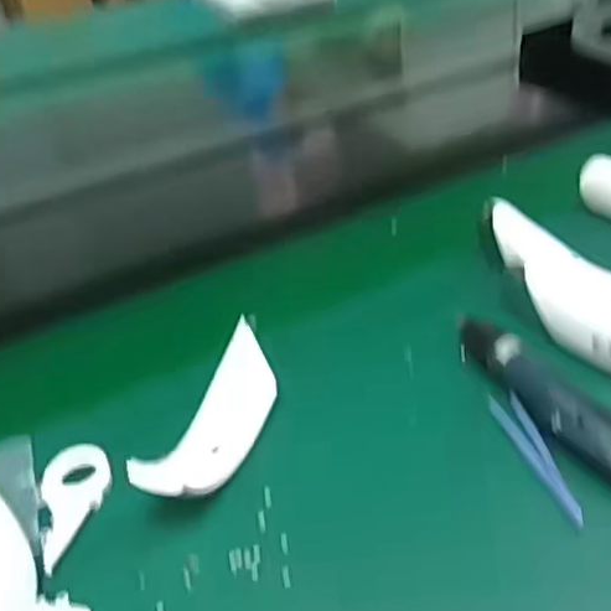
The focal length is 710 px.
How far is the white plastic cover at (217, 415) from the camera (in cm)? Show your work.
Edge pixels: (254, 332), (133, 487)
Actual size across the line of sight ≈ 14.8 cm
Size in pixels = √((254 - 133)² + (487 - 332)²) = 197 px
Distance from the camera = focal length × actual size / size in pixels = 710 × 14.8 / 197 = 53.3 cm
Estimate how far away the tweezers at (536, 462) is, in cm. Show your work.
Edge pixels: (489, 397), (583, 527)
Actual size across the line of sight ≈ 11.6 cm
Size in pixels = √((583 - 489)² + (527 - 397)²) = 160 px
Distance from the camera = focal length × actual size / size in pixels = 710 × 11.6 / 160 = 51.5 cm
